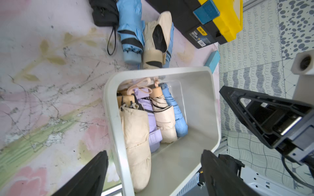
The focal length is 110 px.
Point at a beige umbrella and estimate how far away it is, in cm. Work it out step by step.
Pixel: (136, 135)
Edge pixels: (132, 103), (145, 186)
Size in the image = √((145 − 132)² + (186 − 103)²) = 84 px
Actual size ≈ 14.7 cm
Distance = focal length × actual size / size in the image = 110 × 14.7 / 84 = 19.2 cm
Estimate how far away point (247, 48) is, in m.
0.647
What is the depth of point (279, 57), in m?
0.544
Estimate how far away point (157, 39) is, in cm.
27.9
